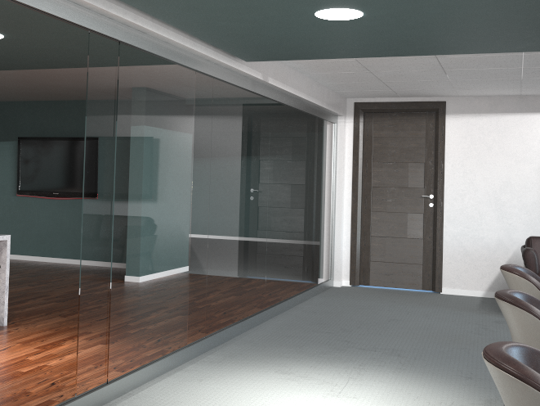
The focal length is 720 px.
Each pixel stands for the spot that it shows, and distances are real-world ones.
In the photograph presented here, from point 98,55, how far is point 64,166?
6382 mm

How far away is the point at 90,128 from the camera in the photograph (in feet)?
11.6

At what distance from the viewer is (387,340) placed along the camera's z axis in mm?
5595

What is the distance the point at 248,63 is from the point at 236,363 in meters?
2.16

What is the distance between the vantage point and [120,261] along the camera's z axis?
386cm

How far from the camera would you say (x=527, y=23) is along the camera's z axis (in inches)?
151

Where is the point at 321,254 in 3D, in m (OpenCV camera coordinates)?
(0.56, 0.55, 7.98)

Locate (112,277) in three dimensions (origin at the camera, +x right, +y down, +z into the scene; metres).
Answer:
(-0.83, 0.39, 3.79)

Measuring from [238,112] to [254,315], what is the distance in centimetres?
166

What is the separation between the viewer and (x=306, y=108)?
7.16 metres

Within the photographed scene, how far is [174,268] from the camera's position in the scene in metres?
4.49

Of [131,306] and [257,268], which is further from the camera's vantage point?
[257,268]

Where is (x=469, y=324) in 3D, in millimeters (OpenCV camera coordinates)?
(1713, 1040, 6413)

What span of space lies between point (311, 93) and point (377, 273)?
8.24 feet

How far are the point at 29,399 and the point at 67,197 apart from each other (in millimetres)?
6179

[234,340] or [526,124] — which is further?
[526,124]

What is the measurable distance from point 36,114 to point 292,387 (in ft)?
23.0

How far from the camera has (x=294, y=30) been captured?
4.12m

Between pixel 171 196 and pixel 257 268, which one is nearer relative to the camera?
pixel 171 196

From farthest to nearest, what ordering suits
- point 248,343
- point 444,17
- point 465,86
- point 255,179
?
point 465,86, point 255,179, point 248,343, point 444,17

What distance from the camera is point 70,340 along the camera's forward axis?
5.15 m

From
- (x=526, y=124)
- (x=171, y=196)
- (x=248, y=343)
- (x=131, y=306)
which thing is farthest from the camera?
(x=526, y=124)

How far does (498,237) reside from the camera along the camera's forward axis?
803 cm
